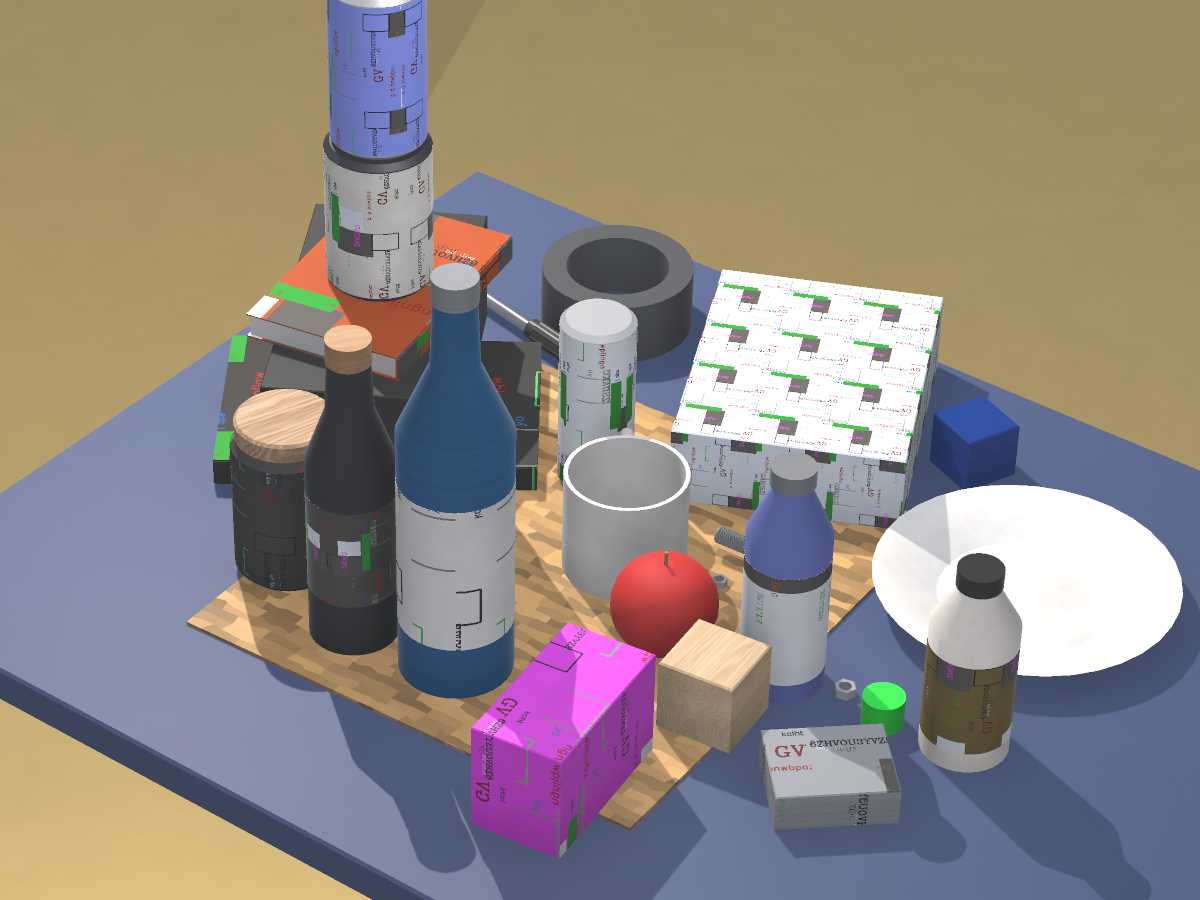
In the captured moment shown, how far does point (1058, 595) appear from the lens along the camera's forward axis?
2.491 metres

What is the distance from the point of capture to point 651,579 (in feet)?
7.862

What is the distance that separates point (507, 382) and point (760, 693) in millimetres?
383

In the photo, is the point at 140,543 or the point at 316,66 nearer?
the point at 140,543

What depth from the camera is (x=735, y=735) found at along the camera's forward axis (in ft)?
7.724

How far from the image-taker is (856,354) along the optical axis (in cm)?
261.7

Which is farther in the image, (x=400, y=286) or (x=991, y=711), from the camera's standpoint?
(x=400, y=286)

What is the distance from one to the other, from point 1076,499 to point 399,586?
49.4cm

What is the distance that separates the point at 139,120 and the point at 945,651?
235.9cm

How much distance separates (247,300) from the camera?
13.650ft

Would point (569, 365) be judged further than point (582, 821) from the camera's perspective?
Yes

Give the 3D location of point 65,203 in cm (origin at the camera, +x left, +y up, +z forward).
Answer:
(62.2, 28.7, 431.6)

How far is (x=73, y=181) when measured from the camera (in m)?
4.355

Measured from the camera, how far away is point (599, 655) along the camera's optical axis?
2.309 metres

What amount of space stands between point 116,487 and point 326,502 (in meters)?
0.270

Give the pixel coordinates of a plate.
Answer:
(1055, 575)

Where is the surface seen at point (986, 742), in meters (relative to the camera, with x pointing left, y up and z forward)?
(-0.244, -0.184, 2.337)

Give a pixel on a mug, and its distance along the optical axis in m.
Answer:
(621, 507), 2.535 m

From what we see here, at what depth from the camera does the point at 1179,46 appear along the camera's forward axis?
4667 mm
